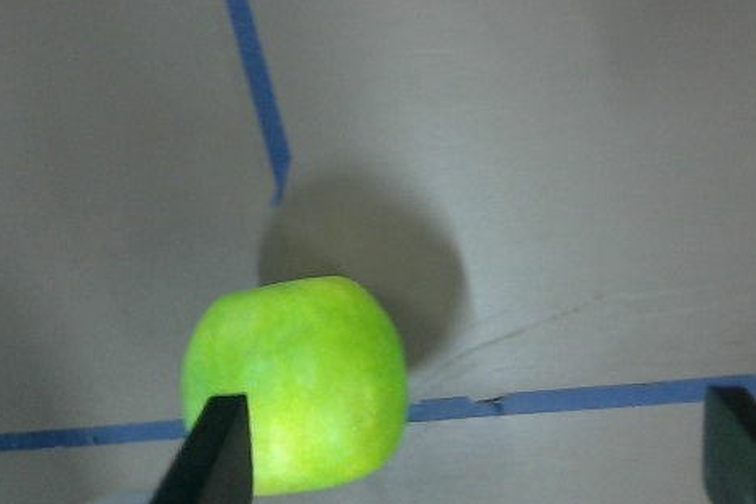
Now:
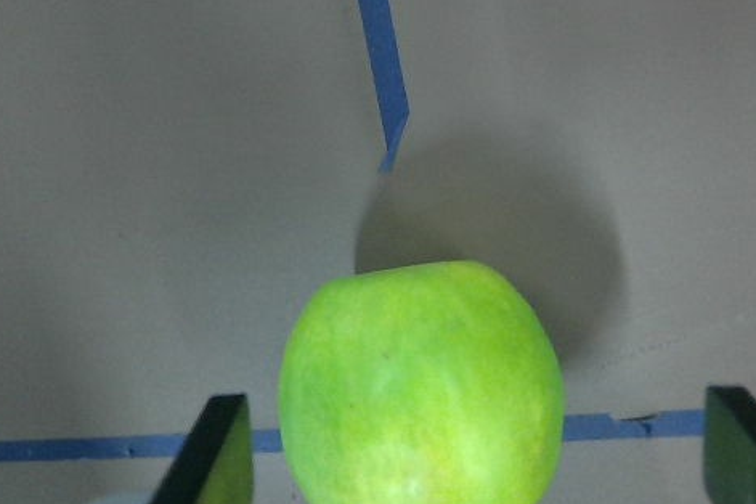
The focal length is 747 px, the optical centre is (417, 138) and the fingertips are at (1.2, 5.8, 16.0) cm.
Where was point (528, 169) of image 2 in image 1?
[387, 200]
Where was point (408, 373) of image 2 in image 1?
[265, 366]
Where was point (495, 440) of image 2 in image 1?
[330, 415]
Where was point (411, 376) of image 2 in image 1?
[267, 369]
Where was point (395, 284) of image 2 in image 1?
[264, 298]
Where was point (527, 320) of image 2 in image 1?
[371, 322]
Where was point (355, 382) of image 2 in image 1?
[228, 374]
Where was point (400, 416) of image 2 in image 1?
[258, 398]
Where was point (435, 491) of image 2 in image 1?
[285, 455]
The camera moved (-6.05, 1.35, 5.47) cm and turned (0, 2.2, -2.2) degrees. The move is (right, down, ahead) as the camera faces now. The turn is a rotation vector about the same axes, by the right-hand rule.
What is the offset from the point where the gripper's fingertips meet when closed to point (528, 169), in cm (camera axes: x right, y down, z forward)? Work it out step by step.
Same point in image 1: (387, 200)
Lens distortion: small
With the camera's turn undone = (387, 200) rotated by (0, -2.2, 2.2) degrees = (356, 198)
Shift in x = 356 - 528 = -172 px
Pixels from centre = 356 - 417 = -61 px
Depth = (focal length * move right - pixels from centre * move ahead) / shift = (747 * (-6.05) - (-61) * 5.47) / (-172) = (-4519.35 - (-333.67)) / (-172) = -4185.68 / (-172) = 24.3 cm
Right of the camera = (x - centre x) * depth / focal length = (528 - 417) * 24.3 / 747 = 3.6 cm
Down from the camera = (y - centre y) * depth / focal length = (169 - 138) * 24.3 / 747 = 1.0 cm
Offset = (right, down, depth) - fingertips = (3.6, 1.0, 24.3) - (1.2, 5.8, 16.0) = (2.4, -4.8, 8.3) cm
Between the fingers? no
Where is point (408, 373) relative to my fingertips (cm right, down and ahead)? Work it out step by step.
Same point in image 1: (265, 366)
Lens distortion: small
With the camera's turn undone = (265, 366) rotated by (0, -2.2, 2.2) degrees = (226, 361)
Shift in x = 226 - 408 = -182 px
Pixels from centre = 226 - 417 = -191 px
Depth = (focal length * move right - pixels from centre * move ahead) / shift = (747 * (-6.05) - (-191) * 5.47) / (-182) = (-4519.35 - (-1044.77)) / (-182) = -3474.58 / (-182) = 19.1 cm
Right of the camera = (x - centre x) * depth / focal length = (408 - 417) * 19.1 / 747 = -0.2 cm
Down from the camera = (y - centre y) * depth / focal length = (373 - 138) * 19.1 / 747 = 6.0 cm
Offset = (right, down, depth) - fingertips = (-0.2, 6.0, 19.1) - (1.2, 5.8, 16.0) = (-1.4, 0.2, 3.1) cm
Between the fingers? no
